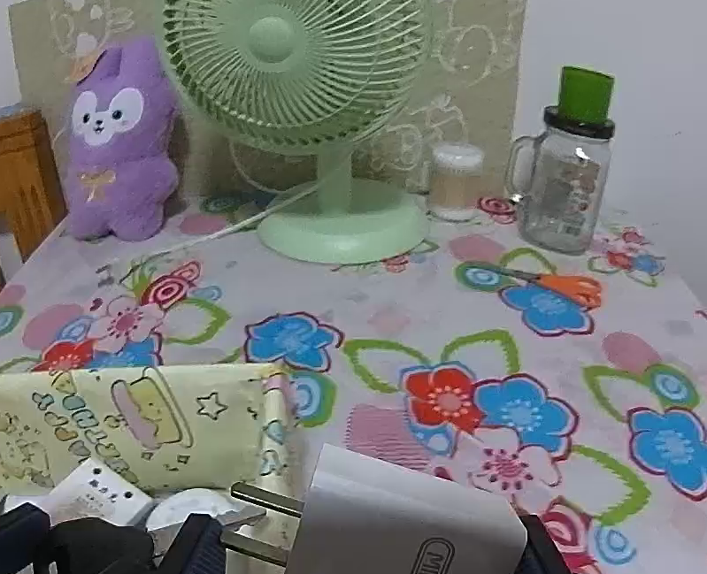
Operator: Find the real distance, not the image one, between the green fan located at (296, 46) and the cotton-swab tub located at (456, 183). (in cm) Digits only.
Robot: 25.8
Operator: How far does the flowered tablecloth located at (544, 400) lie from the point of view of this shot? (in cm) Digits only.
Robot: 34.7
Operator: Could you figure out which of the white charger plug located at (398, 568) and the spot at pixel (610, 289) is farther away?
Robot: spot at pixel (610, 289)
Operator: Tell me how far into the scene the purple plush located at (119, 143) sits, measured from the camera. (in cm) Digits only.
Robot: 50.9
Operator: Give me the range from the camera to the box located at (102, 417). (in cm) Digits only.
Robot: 23.4
